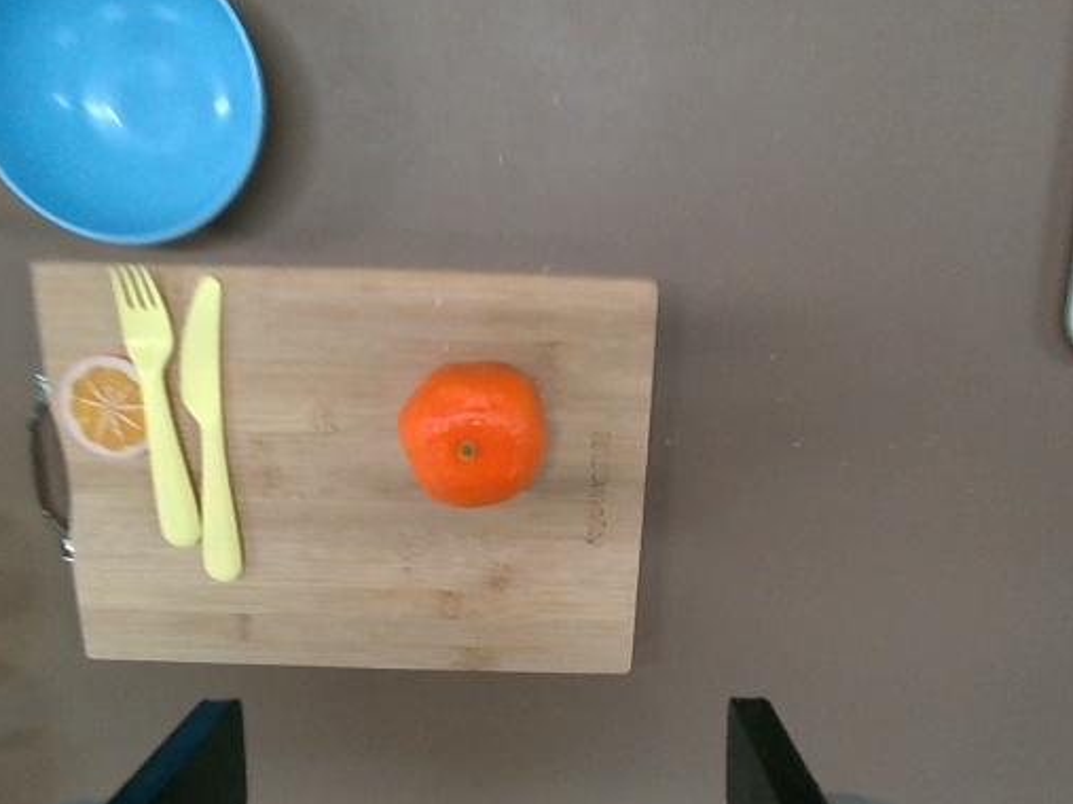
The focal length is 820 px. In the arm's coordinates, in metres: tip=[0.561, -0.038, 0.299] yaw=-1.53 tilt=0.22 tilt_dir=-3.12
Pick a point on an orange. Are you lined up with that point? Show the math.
Orange: pixel (475, 430)
Going straight down, the gripper lands at: (522, 365)
Offset right in the picture ≈ -0.022 m
Offset up in the picture ≈ -0.019 m
Picture right, in the arm's axes = (cos(yaw), sin(yaw)) = (cos(-1.53), sin(-1.53)) = (0.041, -0.999)
Picture up, in the arm's axes = (-sin(yaw), cos(yaw)) = (0.999, 0.041)
Move = offset right × picture right + offset up × picture up = -0.022 × (0.041, -0.999) + (-0.019) × (0.999, 0.041) = (-0.020, 0.021) m
Goal = tip + move = (0.561, -0.038) + (-0.020, 0.021) = (0.541, -0.017) m
Length of the move = √((-0.020)² + 0.021²) = 0.029 m
Lined up (within 0.02 m)? 0.029 ≥ 0.02, so no
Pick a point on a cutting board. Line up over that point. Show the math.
Cutting board: pixel (379, 576)
Going straight down, the gripper lands at: (522, 365)
Offset right in the picture ≈ -0.085 m
Offset up in the picture ≈ -0.128 m
Picture right, in the arm's axes = (cos(yaw), sin(yaw)) = (cos(-1.53), sin(-1.53)) = (0.041, -0.999)
Picture up, in the arm's axes = (-sin(yaw), cos(yaw)) = (0.999, 0.041)
Move = offset right × picture right + offset up × picture up = -0.085 × (0.041, -0.999) + (-0.128) × (0.999, 0.041) = (-0.131, 0.080) m
Goal = tip + move = (0.561, -0.038) + (-0.131, 0.080) = (0.430, 0.042) m
Length of the move = √((-0.131)² + 0.080²) = 0.153 m
Lined up already (within 0.02 m)? 0.153 ≥ 0.02, so no
